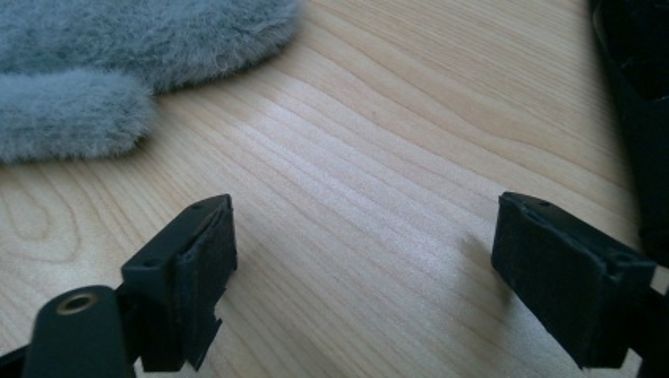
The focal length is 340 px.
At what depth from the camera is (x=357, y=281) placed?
0.329 feet

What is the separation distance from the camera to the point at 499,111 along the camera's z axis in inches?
5.17

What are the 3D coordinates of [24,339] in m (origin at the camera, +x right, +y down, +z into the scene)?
(-0.083, 0.041, 0.092)

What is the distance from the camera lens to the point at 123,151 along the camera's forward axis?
122 mm

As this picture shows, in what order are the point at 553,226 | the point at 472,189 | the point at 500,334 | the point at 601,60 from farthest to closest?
1. the point at 601,60
2. the point at 472,189
3. the point at 500,334
4. the point at 553,226

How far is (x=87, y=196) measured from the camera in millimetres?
114

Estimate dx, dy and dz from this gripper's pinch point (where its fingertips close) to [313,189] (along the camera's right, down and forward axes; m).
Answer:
(-0.016, -0.006, 0.002)

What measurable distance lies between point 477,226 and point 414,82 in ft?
0.210

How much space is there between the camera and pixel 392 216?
110 millimetres

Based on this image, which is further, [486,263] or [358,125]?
[358,125]

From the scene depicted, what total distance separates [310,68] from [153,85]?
0.061 metres

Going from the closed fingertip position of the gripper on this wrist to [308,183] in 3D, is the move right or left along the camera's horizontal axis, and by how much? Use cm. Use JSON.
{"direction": "left", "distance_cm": 1.7}

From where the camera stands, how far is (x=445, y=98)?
5.29 inches

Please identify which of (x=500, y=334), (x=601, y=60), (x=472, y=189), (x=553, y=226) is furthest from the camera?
(x=601, y=60)

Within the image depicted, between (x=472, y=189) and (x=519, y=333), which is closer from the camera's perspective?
(x=519, y=333)

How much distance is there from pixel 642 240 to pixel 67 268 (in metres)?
0.175

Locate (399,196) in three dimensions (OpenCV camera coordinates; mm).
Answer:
(22, 2, 113)

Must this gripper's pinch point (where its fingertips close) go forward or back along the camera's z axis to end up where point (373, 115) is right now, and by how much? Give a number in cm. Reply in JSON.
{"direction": "forward", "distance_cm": 1.8}

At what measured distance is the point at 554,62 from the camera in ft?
0.474

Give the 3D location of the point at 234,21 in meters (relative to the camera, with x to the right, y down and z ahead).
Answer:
(-0.036, -0.061, 0.124)

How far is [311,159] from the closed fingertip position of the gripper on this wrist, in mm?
25

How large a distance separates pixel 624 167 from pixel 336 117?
102 mm

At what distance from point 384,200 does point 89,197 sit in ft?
0.322

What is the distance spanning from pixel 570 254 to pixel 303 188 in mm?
76

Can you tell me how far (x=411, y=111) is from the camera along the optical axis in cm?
13.1

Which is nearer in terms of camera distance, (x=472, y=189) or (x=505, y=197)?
(x=505, y=197)

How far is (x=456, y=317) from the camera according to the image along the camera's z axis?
0.313ft
